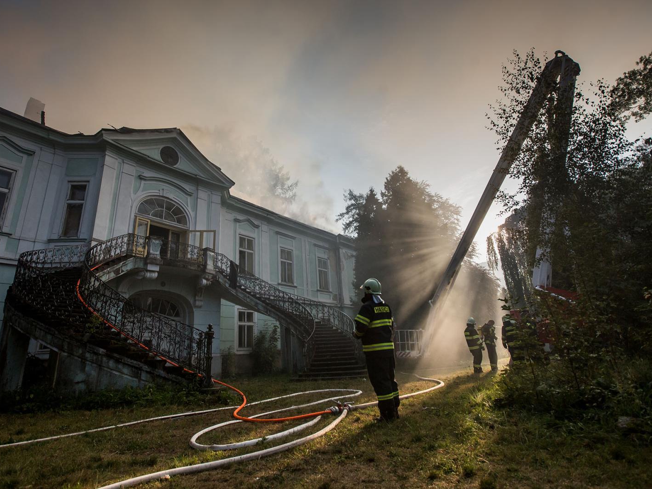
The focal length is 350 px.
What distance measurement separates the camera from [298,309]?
49.1ft

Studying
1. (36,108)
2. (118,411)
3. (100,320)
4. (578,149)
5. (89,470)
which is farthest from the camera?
(36,108)

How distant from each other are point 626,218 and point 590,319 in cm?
609

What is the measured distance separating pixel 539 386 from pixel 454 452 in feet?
6.09

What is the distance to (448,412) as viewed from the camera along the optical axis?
15.8ft

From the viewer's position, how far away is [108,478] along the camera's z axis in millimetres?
3096

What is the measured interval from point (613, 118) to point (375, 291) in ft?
31.9

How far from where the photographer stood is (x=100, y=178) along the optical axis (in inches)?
506

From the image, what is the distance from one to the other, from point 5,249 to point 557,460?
584 inches

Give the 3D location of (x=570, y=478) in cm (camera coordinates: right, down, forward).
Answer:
(181, 174, 250)

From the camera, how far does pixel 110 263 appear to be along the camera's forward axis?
11.3m

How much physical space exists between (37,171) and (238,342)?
9.97m

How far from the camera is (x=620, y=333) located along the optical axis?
4966 mm

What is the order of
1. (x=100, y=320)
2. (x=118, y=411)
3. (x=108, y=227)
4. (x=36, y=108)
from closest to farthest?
(x=118, y=411), (x=100, y=320), (x=108, y=227), (x=36, y=108)

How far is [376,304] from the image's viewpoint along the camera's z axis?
16.7ft

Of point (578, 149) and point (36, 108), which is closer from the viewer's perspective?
point (578, 149)

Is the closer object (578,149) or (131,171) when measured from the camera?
(578,149)

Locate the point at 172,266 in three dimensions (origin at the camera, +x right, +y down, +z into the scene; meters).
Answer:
(-5.53, 0.81, 12.72)

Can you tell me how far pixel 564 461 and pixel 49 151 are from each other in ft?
54.0

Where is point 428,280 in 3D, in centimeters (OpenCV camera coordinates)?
(573, 201, 1902)

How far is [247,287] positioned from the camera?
53.7 feet

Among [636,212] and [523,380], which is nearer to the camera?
[523,380]

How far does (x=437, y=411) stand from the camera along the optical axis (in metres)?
4.99
